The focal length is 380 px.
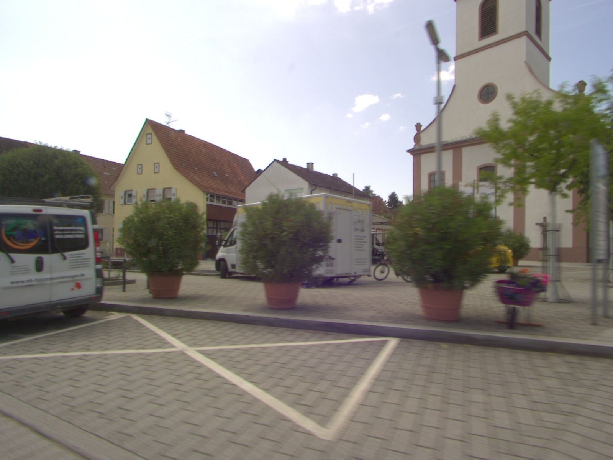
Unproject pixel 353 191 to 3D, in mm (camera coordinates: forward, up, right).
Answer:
(35488, 3518, 4465)

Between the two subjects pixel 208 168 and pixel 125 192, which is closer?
pixel 125 192

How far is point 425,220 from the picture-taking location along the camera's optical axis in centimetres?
578

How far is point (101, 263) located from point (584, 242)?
112 ft

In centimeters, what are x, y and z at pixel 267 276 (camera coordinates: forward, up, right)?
(687, -82, -69)

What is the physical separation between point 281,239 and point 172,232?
9.89ft

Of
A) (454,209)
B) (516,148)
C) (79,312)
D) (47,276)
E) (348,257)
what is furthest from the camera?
(348,257)

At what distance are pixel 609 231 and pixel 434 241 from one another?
3.51 metres

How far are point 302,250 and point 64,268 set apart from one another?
13.1ft

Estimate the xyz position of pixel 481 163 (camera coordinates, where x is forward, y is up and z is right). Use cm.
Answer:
(3577, 622, 1701)

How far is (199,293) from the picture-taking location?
9.67 meters

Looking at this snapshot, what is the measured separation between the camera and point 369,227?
1309 centimetres

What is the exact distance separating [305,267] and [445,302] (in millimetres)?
2688

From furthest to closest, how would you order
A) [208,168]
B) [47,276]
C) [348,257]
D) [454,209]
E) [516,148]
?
[208,168]
[348,257]
[516,148]
[47,276]
[454,209]

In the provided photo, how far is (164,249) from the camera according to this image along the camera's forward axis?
8702 millimetres

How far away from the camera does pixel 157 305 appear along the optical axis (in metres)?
7.32

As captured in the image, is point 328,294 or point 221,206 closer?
point 328,294

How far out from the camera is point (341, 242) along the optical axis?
1186 centimetres

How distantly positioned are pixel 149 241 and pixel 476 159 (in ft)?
115

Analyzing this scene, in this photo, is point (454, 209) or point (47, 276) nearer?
point (454, 209)

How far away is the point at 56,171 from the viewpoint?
12058 mm

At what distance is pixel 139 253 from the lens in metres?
8.73

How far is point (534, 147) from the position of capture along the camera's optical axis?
26.8 ft
